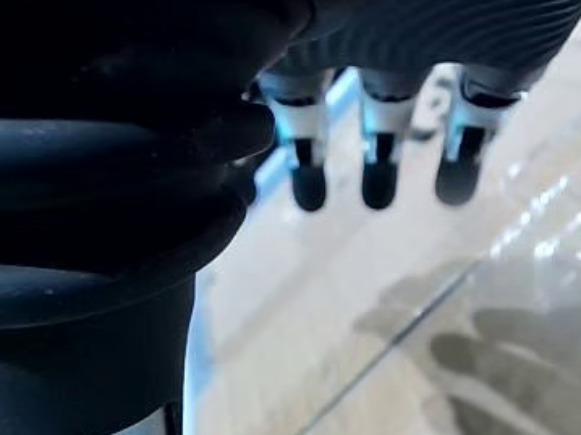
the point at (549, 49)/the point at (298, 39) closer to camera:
The point at (298, 39)
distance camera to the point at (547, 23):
9 cm
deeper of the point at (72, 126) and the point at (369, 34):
The point at (369, 34)
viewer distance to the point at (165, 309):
7 cm
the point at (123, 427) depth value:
7 cm
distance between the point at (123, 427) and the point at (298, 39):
6 cm
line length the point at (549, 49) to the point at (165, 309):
9 cm
